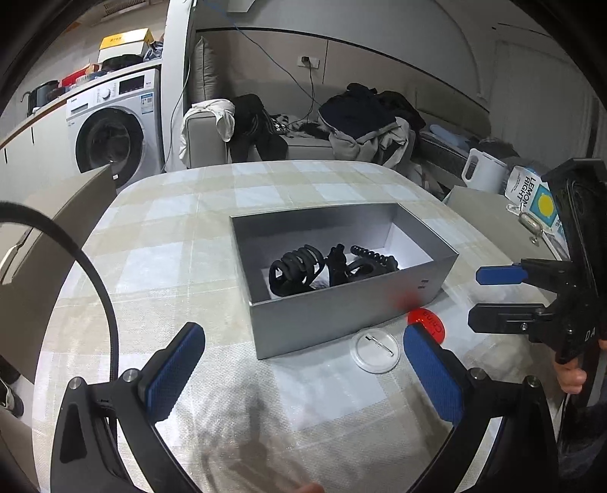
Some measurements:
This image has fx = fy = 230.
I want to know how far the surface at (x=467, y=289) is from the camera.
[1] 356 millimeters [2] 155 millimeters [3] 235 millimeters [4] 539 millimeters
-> [3] 235 millimeters
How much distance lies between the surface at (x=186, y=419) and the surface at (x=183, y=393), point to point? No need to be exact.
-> 20 millimeters
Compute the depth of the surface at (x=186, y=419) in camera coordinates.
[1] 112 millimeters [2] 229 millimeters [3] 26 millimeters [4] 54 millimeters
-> [1] 112 millimeters
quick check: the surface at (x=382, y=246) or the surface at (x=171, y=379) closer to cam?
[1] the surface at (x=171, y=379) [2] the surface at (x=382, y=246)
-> [1] the surface at (x=171, y=379)
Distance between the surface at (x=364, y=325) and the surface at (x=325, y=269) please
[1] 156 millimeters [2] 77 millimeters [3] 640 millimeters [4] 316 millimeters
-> [2] 77 millimeters
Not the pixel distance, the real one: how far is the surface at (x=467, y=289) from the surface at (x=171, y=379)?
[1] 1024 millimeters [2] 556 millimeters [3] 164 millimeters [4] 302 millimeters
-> [4] 302 millimeters
